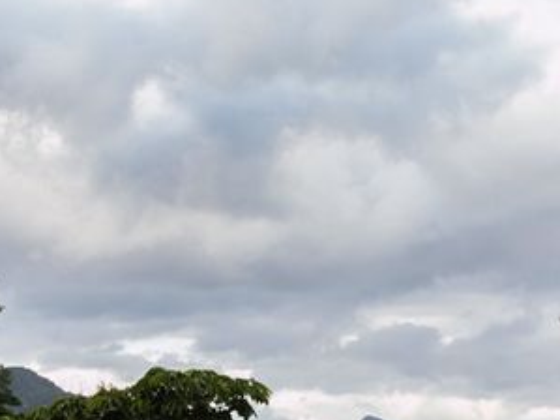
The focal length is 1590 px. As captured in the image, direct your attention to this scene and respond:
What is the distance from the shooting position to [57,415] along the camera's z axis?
16116mm

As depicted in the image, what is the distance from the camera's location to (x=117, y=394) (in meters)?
15.8

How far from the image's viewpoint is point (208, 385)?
15.5 m

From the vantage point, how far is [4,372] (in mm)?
52372

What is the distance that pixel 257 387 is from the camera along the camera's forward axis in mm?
15613

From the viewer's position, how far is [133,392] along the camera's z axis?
1577cm

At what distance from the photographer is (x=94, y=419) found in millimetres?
15877
